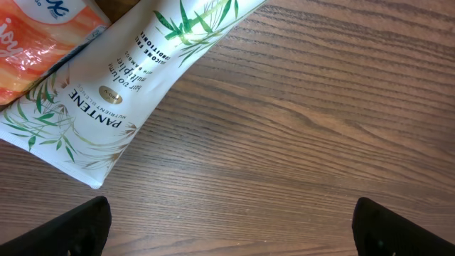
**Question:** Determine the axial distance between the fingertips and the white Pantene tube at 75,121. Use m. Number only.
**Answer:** 0.049

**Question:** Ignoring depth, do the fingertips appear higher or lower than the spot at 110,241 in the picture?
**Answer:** higher

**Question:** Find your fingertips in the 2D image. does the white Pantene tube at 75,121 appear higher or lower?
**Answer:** higher

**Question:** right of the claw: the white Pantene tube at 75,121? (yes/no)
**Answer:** no

